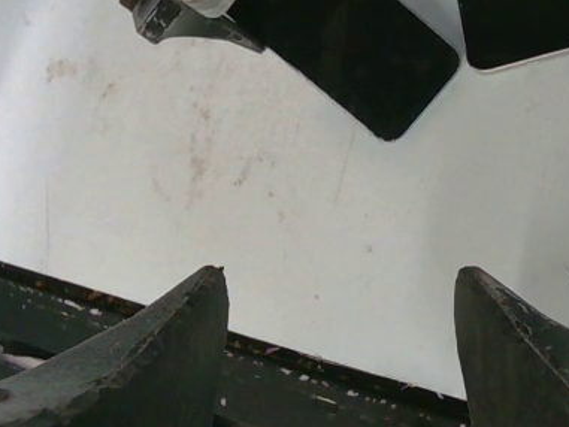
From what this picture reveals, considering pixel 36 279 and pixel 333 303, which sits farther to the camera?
pixel 36 279

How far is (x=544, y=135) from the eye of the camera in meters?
0.346

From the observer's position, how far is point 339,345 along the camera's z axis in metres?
0.391

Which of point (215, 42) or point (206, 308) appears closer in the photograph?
point (206, 308)

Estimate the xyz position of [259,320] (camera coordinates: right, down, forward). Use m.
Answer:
(-0.015, 0.069, 0.421)

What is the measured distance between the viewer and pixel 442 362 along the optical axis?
36.0cm

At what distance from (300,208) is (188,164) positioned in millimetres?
98

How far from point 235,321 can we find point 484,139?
19.9 centimetres

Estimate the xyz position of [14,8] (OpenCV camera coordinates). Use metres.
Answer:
(-0.238, -0.182, 0.586)

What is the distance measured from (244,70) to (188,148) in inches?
2.69

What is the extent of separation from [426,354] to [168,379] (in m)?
0.285

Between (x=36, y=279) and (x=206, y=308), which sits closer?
(x=206, y=308)

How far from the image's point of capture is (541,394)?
8.0cm

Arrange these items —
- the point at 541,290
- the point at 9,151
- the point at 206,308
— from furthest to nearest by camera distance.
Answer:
1. the point at 9,151
2. the point at 541,290
3. the point at 206,308

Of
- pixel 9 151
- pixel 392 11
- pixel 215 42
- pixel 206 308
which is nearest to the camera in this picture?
pixel 206 308

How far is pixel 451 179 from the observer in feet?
1.212

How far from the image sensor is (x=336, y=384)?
1.270 ft

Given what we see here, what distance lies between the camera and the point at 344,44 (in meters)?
0.366

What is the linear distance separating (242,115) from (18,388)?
0.375m

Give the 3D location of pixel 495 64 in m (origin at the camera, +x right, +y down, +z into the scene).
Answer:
(0.121, -0.085, 0.358)

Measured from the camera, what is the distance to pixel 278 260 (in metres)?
0.420

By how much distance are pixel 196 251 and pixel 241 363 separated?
84 mm

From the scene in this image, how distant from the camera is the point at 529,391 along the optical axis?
0.281 feet
